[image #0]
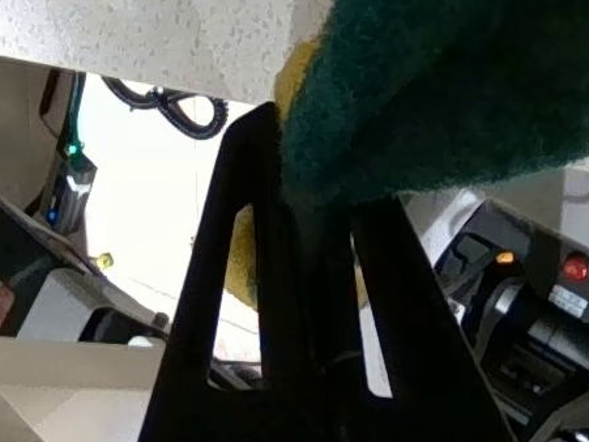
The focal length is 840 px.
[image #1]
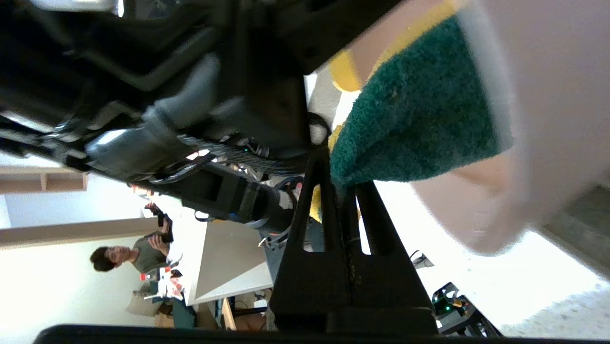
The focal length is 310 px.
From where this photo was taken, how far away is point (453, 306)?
roughly 3.3 ft

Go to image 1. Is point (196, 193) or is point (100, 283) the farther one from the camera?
point (100, 283)

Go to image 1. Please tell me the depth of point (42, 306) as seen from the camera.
roughly 9.9 ft

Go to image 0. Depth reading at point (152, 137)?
roughly 5.7 ft

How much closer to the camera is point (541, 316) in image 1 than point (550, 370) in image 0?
2.6 ft

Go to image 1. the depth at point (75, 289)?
roughly 10.3 ft

